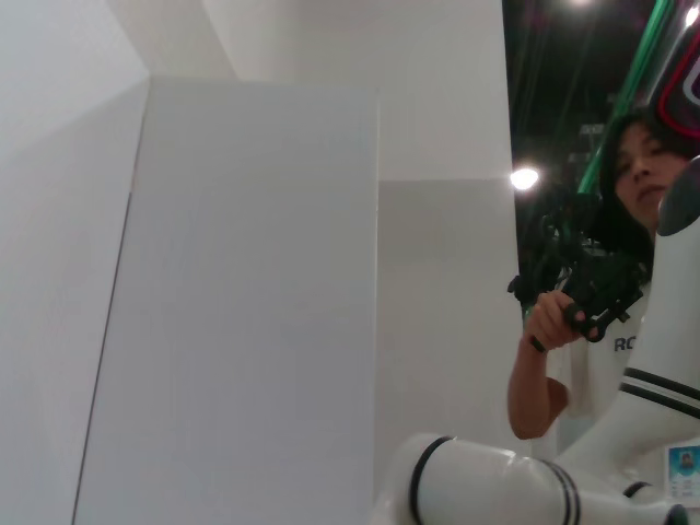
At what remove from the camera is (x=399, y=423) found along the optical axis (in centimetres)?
175.5

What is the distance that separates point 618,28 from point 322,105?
13.750 ft

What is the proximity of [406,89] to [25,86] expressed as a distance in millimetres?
1721

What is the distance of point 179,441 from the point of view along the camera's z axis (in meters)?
0.897

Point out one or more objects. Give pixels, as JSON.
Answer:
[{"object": "bright lamp", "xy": [525, 178]}, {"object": "person", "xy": [546, 322]}]

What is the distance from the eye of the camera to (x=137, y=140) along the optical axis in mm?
1097

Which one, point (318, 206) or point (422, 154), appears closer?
point (318, 206)

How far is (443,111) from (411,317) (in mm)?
810

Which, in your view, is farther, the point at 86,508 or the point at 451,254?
the point at 451,254

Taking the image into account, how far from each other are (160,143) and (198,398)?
0.439 meters

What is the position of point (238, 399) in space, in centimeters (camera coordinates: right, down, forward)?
(-14.4, 18.6, 92.5)

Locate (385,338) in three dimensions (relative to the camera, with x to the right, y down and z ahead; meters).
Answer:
(0.121, 0.207, 1.881)

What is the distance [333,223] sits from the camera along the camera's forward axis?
105.7cm

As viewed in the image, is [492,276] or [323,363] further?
[492,276]

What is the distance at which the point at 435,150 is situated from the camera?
2.222 metres

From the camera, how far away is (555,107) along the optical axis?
551.1 cm

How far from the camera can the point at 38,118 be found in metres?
0.832

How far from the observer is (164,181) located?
1.074 meters
